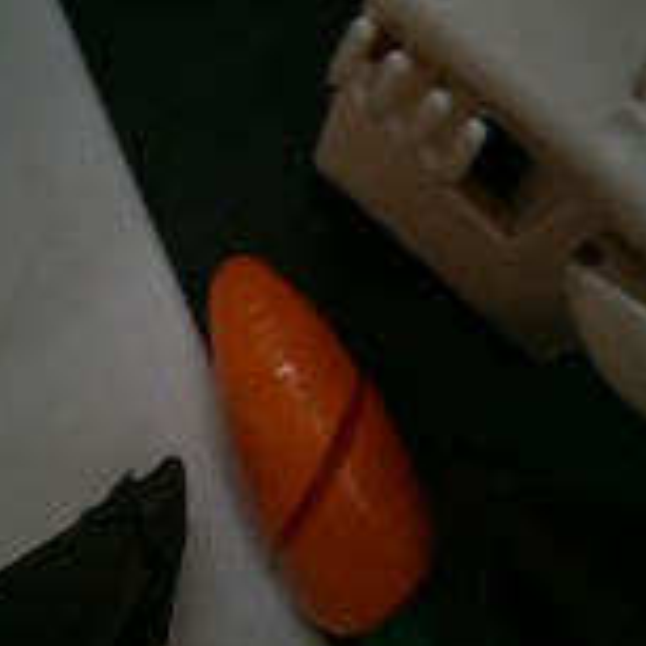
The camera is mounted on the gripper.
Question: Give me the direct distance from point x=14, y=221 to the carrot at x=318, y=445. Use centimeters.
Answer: Close to 9.0 centimeters.

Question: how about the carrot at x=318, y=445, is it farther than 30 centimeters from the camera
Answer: No.

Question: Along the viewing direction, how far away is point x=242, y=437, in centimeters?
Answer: Estimated at 14.8 centimeters.

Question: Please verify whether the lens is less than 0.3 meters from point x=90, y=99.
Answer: Yes.

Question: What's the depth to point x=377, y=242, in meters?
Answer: 0.183 meters.

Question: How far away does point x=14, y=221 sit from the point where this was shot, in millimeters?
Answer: Its depth is about 167 millimeters.

